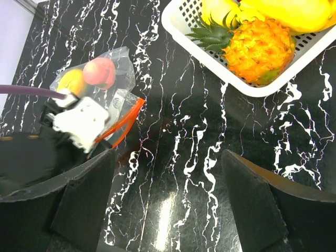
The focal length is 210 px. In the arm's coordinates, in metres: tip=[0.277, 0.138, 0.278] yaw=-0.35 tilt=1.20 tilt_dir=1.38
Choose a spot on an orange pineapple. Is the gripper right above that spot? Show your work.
Orange pineapple: at (260, 50)
Going straight down, the gripper lands at: (221, 177)
Offset right in the image ~ 0.088 m
Offset up in the image ~ 0.180 m
Image right, in the arm's axes = (cos(yaw), sin(yaw)) = (cos(-0.35), sin(-0.35)) = (0.939, -0.343)
Image up, in the arm's axes = (-sin(yaw), cos(yaw)) = (0.343, 0.939)
Move = offset right * image right + offset up * image up = 0.088 * (0.939, -0.343) + 0.180 * (0.343, 0.939) = (0.144, 0.139) m
New position = tip + move = (0.277, 0.138) + (0.144, 0.139) = (0.421, 0.277) m
Length of the move = sqrt(0.144**2 + 0.139**2) = 0.200 m
Lined up (within 0.02 m)? 0.200 >= 0.02, so no
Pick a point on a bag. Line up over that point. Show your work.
Bag: at (100, 73)
Going straight down, the gripper lands at: (221, 177)
Offset right in the image ~ -0.249 m
Offset up in the image ~ 0.240 m
Image right, in the arm's axes = (cos(yaw), sin(yaw)) = (cos(-0.35), sin(-0.35)) = (0.939, -0.343)
Image up, in the arm's axes = (-sin(yaw), cos(yaw)) = (0.343, 0.939)
Move = offset right * image right + offset up * image up = -0.249 * (0.939, -0.343) + 0.240 * (0.343, 0.939) = (-0.151, 0.311) m
New position = tip + move = (0.277, 0.138) + (-0.151, 0.311) = (0.126, 0.449) m
Length of the move = sqrt((-0.151)**2 + 0.311**2) = 0.346 m
Lined up to begin with (within 0.02 m)? 0.346 >= 0.02, so no
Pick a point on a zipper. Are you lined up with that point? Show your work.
Zipper: at (123, 123)
Going straight down, the gripper lands at: (221, 177)
Offset right in the image ~ -0.169 m
Offset up in the image ~ 0.103 m
Image right, in the arm's axes = (cos(yaw), sin(yaw)) = (cos(-0.35), sin(-0.35)) = (0.939, -0.343)
Image up, in the arm's axes = (-sin(yaw), cos(yaw)) = (0.343, 0.939)
Move = offset right * image right + offset up * image up = -0.169 * (0.939, -0.343) + 0.103 * (0.343, 0.939) = (-0.123, 0.155) m
New position = tip + move = (0.277, 0.138) + (-0.123, 0.155) = (0.154, 0.293) m
Length of the move = sqrt((-0.123)**2 + 0.155**2) = 0.198 m
Lined up (within 0.02 m)? 0.198 >= 0.02, so no
